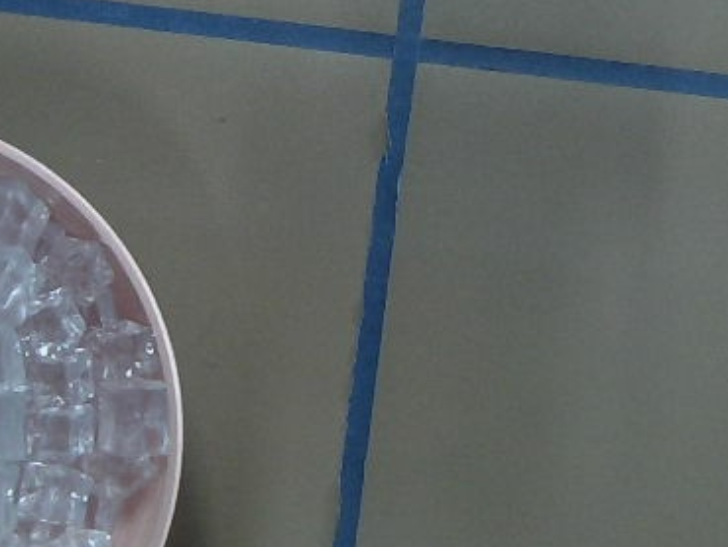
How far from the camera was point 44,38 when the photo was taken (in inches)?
14.86

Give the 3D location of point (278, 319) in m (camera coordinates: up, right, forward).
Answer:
(-0.019, -0.035, 0.372)

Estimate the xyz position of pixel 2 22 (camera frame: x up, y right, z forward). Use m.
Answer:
(0.104, -0.150, 0.378)

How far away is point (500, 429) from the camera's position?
0.37 metres

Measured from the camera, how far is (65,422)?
320 mm

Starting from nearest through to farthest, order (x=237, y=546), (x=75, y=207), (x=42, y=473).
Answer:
(x=75, y=207) → (x=42, y=473) → (x=237, y=546)

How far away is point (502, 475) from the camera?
369mm

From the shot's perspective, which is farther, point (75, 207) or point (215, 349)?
point (215, 349)

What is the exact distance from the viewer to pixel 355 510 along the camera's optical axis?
0.37 meters

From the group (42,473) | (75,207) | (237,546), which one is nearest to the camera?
(75,207)

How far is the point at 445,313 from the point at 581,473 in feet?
0.28

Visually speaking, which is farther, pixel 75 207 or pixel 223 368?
pixel 223 368

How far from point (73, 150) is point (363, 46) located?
0.417ft

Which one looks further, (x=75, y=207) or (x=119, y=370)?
(x=119, y=370)

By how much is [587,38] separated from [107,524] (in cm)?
26.7

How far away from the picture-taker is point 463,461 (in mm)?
370

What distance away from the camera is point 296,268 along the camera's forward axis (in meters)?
0.37

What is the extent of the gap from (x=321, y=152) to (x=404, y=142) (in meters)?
0.03

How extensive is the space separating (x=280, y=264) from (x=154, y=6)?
0.392ft

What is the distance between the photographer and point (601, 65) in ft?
1.23

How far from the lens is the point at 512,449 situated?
1.213 feet

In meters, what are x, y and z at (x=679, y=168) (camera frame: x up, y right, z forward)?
(0.043, 0.130, 0.373)

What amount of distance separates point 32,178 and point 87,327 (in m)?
0.06
